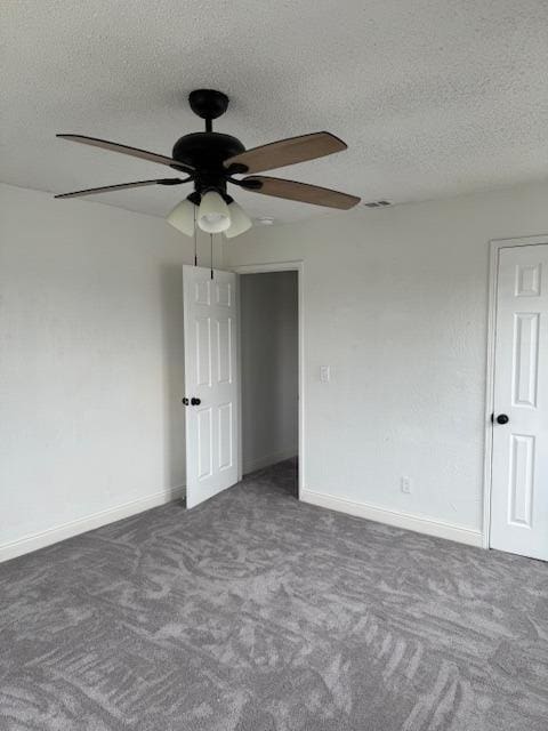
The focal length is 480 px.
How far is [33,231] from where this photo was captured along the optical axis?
3193 mm

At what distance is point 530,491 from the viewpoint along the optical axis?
315 cm

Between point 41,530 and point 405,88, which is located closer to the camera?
point 405,88

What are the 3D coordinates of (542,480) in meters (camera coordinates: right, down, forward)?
(1.73, 0.74, 3.10)

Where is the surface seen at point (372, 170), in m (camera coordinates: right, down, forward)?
(0.57, -1.13, 2.80)

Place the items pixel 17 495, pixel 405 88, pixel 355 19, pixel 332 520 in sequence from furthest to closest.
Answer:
pixel 332 520
pixel 17 495
pixel 405 88
pixel 355 19

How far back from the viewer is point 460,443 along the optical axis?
338 cm

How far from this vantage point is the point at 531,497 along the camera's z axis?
124 inches

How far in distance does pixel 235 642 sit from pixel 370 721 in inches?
28.2

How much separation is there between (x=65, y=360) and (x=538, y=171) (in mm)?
3270

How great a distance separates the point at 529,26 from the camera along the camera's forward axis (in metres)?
1.46

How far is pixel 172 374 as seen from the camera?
421 cm

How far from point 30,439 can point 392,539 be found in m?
2.60

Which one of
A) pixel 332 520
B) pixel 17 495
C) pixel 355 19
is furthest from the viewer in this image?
pixel 332 520

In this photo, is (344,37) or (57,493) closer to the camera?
(344,37)

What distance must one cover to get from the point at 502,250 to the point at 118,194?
2.60 meters

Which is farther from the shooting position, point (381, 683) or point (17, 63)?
point (381, 683)

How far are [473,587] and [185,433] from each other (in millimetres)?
2524

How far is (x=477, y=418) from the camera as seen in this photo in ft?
10.8

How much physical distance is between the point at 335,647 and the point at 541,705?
2.83 feet

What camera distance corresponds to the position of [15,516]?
3184mm

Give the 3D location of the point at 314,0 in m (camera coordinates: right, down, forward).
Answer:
(0.11, -1.03, 1.36)

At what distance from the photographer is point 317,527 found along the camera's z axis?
3654mm
